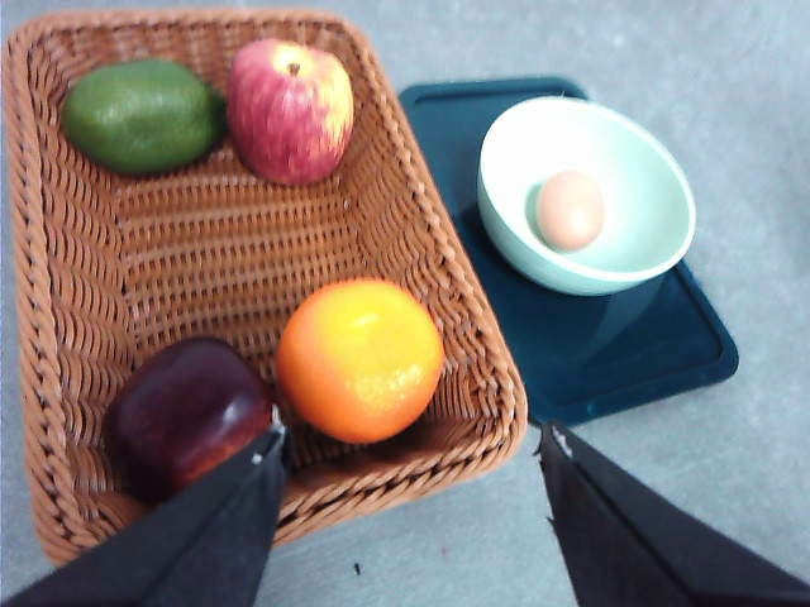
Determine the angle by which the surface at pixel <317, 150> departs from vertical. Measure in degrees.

approx. 14°

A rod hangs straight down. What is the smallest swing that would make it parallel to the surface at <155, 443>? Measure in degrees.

approx. 62°

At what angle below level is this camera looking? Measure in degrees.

approx. 59°

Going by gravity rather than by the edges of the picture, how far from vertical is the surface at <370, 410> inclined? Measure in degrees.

approx. 43°

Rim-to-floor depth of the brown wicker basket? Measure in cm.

approx. 5.7 cm

